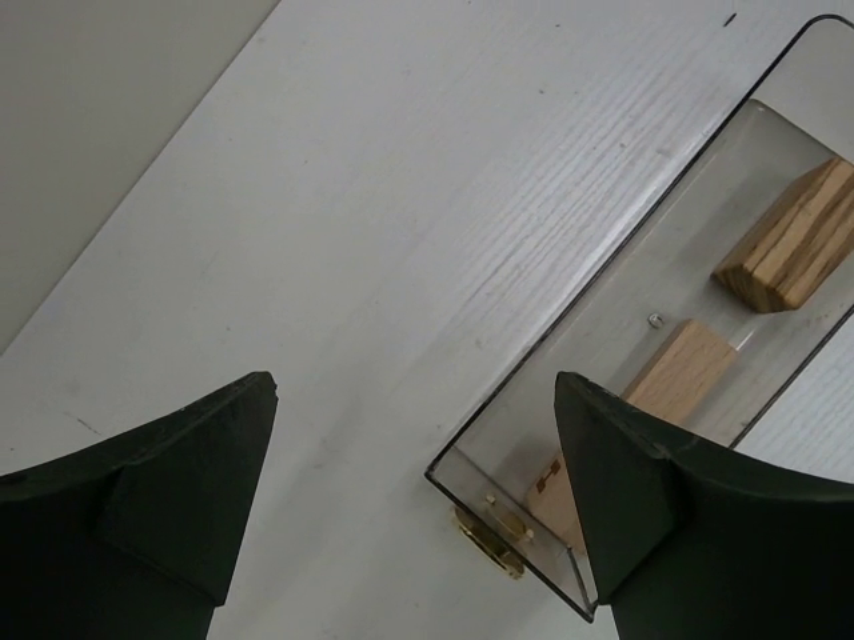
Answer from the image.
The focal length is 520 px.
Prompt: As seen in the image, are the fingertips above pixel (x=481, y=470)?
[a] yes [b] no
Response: [a] yes

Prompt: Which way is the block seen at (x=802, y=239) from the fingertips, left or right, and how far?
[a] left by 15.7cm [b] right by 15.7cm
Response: [b] right by 15.7cm

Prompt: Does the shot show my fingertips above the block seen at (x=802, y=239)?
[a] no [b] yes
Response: [a] no

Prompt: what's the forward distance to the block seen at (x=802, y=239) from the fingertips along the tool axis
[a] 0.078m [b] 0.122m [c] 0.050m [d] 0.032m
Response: [a] 0.078m

